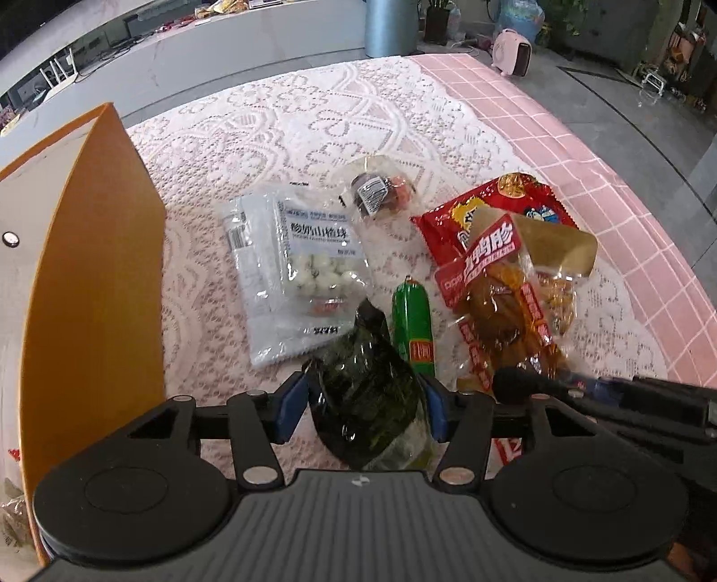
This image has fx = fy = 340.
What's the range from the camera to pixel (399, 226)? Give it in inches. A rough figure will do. The camera is 10 in from pixel (399, 226).
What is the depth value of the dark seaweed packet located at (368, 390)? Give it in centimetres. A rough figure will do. Close to 15 cm.
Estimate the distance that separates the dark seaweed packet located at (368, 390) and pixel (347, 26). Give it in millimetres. ~1675 mm
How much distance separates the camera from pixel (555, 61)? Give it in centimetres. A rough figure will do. 152 cm or so.
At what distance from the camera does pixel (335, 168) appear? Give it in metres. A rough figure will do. About 0.27 m from the camera.
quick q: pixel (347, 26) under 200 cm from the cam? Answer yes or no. yes
